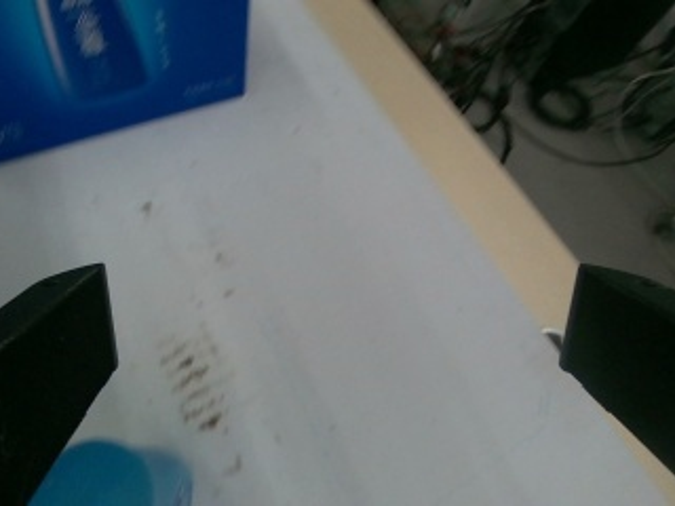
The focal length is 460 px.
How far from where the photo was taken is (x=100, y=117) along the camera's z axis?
370 mm

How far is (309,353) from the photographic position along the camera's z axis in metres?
0.34

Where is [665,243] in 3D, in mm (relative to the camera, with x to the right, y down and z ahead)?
(918, -27, 1375)

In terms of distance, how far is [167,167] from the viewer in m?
0.39

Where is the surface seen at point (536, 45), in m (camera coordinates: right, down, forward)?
(0.604, -0.636, 1.456)

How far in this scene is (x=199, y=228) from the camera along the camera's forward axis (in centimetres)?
36.8

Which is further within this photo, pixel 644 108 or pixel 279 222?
pixel 644 108

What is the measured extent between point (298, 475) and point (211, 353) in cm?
10.3

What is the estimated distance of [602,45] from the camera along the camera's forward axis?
1487mm

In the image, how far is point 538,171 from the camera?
1413 millimetres

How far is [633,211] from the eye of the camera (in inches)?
55.44

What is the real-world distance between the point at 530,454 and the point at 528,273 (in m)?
0.16

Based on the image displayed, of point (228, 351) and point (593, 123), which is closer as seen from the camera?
point (228, 351)

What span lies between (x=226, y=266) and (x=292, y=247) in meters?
0.06

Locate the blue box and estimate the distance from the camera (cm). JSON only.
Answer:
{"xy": [91, 64], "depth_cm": 32.3}

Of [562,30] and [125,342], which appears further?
[562,30]

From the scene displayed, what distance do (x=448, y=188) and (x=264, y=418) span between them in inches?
10.68

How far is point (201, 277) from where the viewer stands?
35.1cm
